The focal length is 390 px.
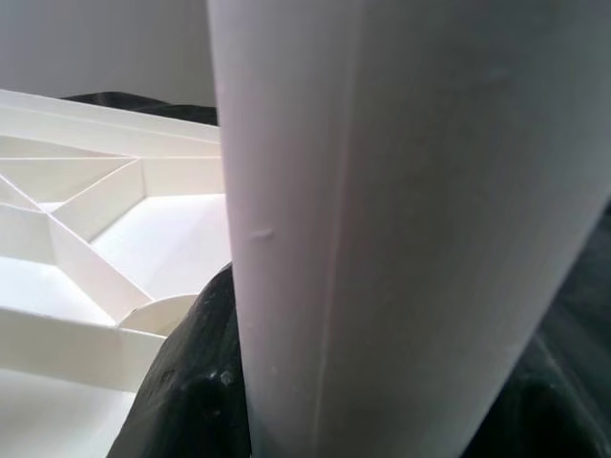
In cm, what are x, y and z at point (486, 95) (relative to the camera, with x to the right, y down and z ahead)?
(2.0, -1.4, 4.2)

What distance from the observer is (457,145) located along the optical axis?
44 millimetres

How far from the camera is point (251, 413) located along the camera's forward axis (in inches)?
2.39

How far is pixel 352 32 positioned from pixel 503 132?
2.0 cm

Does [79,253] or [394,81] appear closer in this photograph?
[394,81]

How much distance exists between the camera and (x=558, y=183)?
48mm

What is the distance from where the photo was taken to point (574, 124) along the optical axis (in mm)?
44

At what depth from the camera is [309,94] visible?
0.147ft

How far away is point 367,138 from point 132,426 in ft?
0.171

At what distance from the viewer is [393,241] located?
5.0 centimetres

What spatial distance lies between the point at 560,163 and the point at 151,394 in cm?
6.5

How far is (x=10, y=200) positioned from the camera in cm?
24.8

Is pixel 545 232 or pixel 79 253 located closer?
pixel 545 232

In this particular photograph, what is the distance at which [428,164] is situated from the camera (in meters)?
0.045

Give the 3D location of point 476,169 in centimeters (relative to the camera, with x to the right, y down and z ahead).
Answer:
(2.0, -0.7, 4.6)

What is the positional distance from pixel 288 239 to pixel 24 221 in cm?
24.7

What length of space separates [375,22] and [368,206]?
0.068ft

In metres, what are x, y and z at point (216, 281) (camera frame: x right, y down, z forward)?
(-0.017, 0.011, 0.071)

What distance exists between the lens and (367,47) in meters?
0.041

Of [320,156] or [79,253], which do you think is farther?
[79,253]

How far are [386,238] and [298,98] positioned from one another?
2.1 cm
